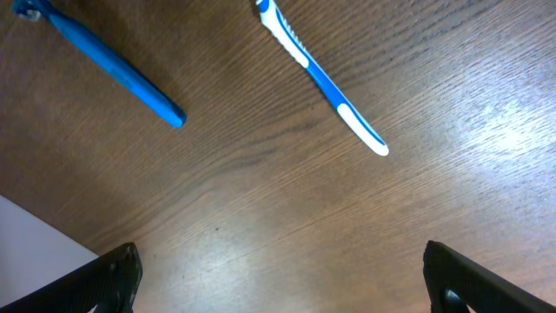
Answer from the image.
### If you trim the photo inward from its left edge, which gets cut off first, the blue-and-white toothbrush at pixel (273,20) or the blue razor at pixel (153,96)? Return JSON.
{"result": "the blue razor"}

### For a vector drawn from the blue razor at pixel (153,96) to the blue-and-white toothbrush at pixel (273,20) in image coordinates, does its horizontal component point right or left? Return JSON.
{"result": "right"}

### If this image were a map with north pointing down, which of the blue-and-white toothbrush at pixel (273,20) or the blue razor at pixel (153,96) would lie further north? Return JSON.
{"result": "the blue razor"}

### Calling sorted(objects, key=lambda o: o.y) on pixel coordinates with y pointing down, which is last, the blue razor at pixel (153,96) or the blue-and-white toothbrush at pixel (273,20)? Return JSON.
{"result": "the blue razor"}

